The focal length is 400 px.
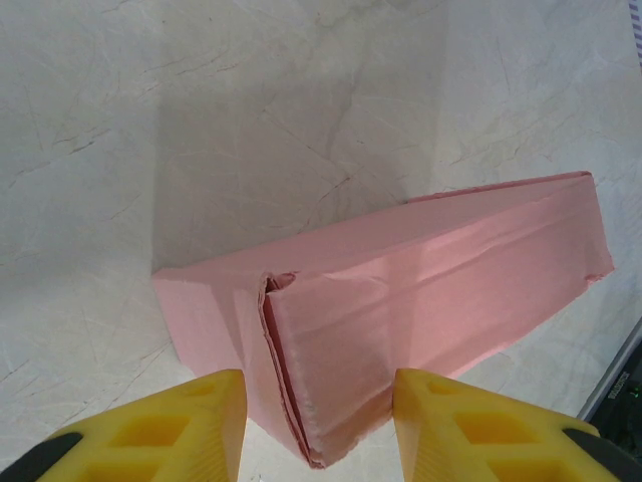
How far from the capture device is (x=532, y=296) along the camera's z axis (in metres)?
0.124

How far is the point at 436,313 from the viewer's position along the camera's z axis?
9.9 centimetres

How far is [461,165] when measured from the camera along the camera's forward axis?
0.271m

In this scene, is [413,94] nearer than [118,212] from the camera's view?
No

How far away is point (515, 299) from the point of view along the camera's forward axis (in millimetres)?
119

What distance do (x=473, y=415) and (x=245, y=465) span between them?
143 millimetres

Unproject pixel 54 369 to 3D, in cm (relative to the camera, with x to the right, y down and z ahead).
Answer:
(-9.4, 4.5, 14.0)

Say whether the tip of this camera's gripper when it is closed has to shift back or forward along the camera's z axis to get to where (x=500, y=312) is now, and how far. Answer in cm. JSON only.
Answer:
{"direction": "forward", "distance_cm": 2.2}

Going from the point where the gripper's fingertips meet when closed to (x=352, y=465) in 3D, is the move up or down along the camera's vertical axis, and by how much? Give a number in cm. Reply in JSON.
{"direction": "down", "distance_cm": 8.6}

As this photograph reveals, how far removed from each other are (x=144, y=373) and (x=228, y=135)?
0.352ft

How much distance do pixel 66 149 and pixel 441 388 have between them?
14.9 centimetres

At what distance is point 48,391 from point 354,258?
4.94 inches

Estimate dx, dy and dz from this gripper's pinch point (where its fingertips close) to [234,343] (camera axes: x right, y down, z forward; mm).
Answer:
(-22, -9, 8)

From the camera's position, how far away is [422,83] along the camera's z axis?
0.252 meters

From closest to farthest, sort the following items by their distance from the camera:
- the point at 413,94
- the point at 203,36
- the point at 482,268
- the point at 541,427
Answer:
the point at 541,427, the point at 482,268, the point at 203,36, the point at 413,94

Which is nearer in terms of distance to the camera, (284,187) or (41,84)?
(41,84)

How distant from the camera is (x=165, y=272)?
153 millimetres

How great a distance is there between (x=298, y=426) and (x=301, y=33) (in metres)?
0.190

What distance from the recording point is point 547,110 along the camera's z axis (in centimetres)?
33.9

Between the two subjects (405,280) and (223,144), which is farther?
(223,144)

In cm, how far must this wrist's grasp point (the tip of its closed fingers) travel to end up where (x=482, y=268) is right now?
5.6

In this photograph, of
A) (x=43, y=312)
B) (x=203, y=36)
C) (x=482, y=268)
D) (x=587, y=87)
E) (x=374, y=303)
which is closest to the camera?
(x=374, y=303)

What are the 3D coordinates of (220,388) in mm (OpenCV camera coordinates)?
(-19, 29, 79)

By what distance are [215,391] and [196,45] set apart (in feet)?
0.501

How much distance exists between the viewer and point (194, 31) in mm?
172

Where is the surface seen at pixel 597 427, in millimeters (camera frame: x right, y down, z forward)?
(267, 175, 369)

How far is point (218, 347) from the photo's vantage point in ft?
0.372
